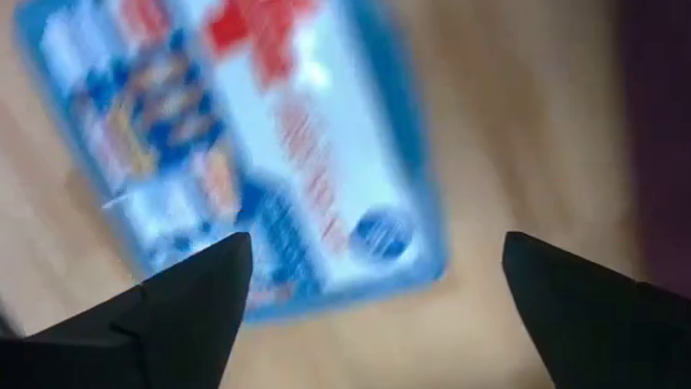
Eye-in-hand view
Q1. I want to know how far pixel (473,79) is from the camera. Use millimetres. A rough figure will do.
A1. roughly 152 mm

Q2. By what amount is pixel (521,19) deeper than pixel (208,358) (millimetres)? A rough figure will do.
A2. roughly 64 mm

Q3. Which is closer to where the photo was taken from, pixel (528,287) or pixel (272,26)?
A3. pixel (528,287)

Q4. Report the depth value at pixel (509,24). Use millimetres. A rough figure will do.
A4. roughly 144 mm

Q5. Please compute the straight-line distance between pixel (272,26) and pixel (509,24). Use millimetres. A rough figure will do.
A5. roughly 89 mm

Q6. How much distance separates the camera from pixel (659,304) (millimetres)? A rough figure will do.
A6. roughly 68 mm

